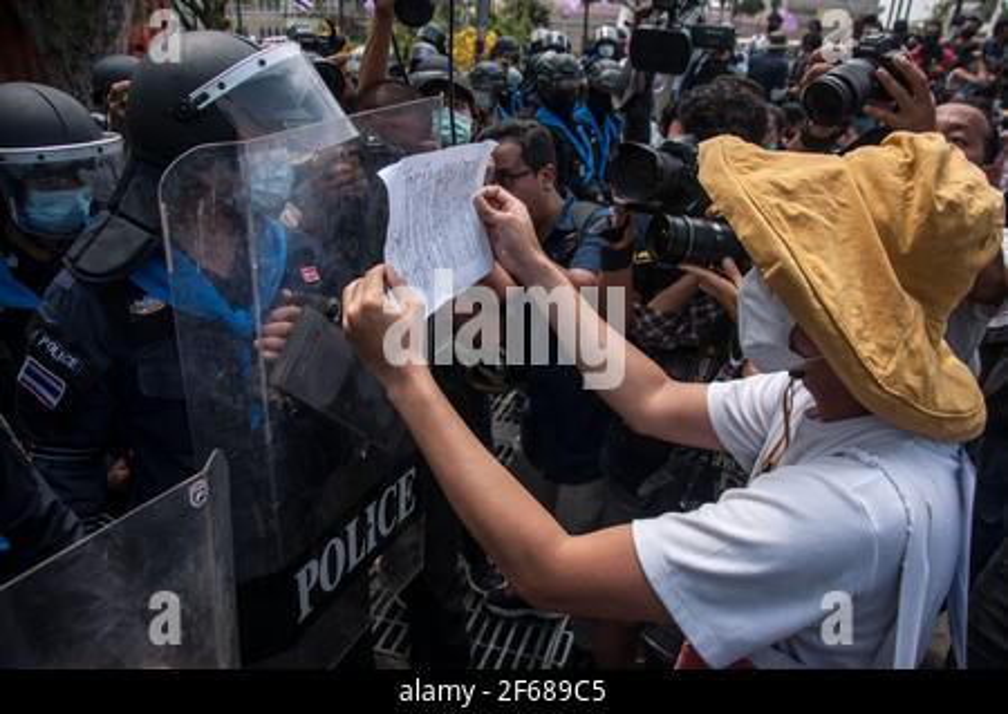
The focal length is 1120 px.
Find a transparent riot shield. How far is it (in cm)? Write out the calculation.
Pixel: (303, 388)
Endpoints: (281, 133), (316, 665)
Apparent size = √((316 - 281)² + (665 - 133)²) = 533 px
Real size ≈ 75.1 cm
Depth = focal length × real size / apparent size = 1120 × 75.1 / 533 = 157.8 cm
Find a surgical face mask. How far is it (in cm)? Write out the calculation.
Pixel: (764, 327)
Endpoints: (747, 274), (780, 370)
Apparent size = √((780 - 747)² + (370 - 274)²) = 102 px
Real size ≈ 13.8 cm
Depth = focal length × real size / apparent size = 1120 × 13.8 / 102 = 151.5 cm
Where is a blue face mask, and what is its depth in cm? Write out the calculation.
Pixel: (57, 211)
Endpoints: (23, 215), (90, 207)
Apparent size = √((90 - 23)² + (215 - 207)²) = 67 px
Real size ≈ 13.7 cm
Depth = focal length × real size / apparent size = 1120 × 13.7 / 67 = 229.0 cm
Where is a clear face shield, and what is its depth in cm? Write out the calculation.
Pixel: (269, 92)
Endpoints: (189, 97), (330, 92)
Apparent size = √((330 - 189)² + (97 - 92)²) = 141 px
Real size ≈ 21.8 cm
Depth = focal length × real size / apparent size = 1120 × 21.8 / 141 = 173.2 cm
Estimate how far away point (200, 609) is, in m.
1.321
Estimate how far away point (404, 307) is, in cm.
150.0
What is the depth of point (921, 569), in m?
1.385
